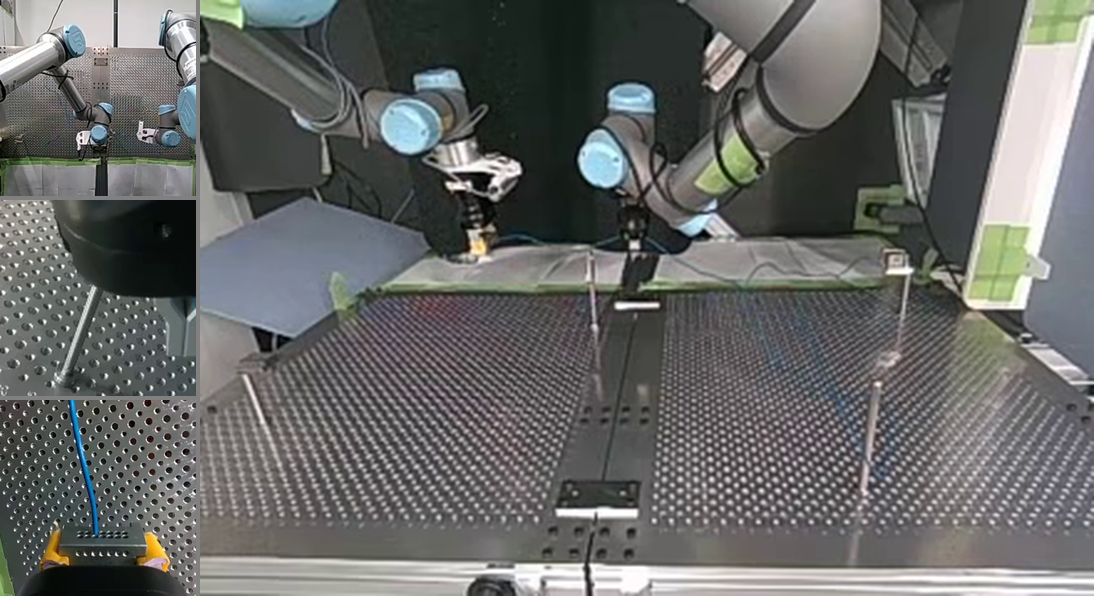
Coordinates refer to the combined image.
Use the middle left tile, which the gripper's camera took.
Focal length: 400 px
Out of pixel (10, 221) and pixel (17, 371), which is closer in?
pixel (17, 371)
Can you tell how far pixel (115, 363) is from the camera? A rough figure will do. Say it as you would aloud.
thirty-four centimetres
Estimate the distance between the camera and pixel (159, 315). A rough figure will do. Say it as you would aloud.
forty centimetres
Let me check the distance from pixel (10, 221) to pixel (159, 315). A rough figure will do. Say it as you would aloud.
eighteen centimetres
Checking: how far is pixel (31, 223) from my camera right now? A rough figure will do. Say it as you would aloud.
forty-five centimetres
I want to know how far pixel (0, 336) is from the camera. A rough figure will do. Say it as you would aloud.
thirty-three centimetres
